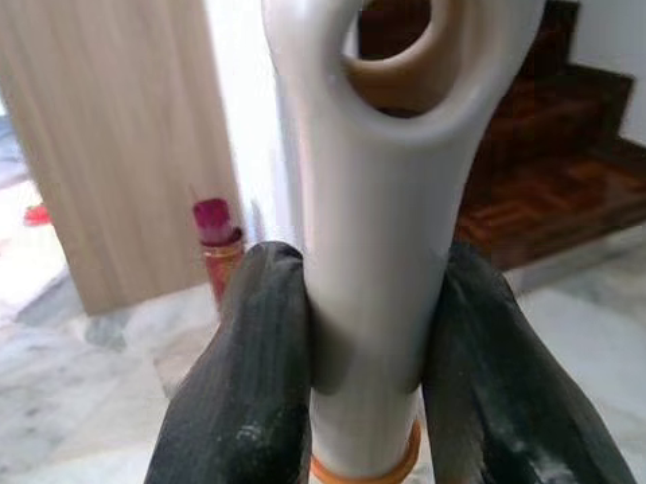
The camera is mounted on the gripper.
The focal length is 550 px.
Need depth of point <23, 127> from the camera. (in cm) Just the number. 112.1
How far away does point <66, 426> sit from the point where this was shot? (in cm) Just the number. 107.7
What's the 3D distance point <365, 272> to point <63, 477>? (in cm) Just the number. 110.5
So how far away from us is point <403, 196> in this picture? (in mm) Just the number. 66
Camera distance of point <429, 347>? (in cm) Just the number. 8.6
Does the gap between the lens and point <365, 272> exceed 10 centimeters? no
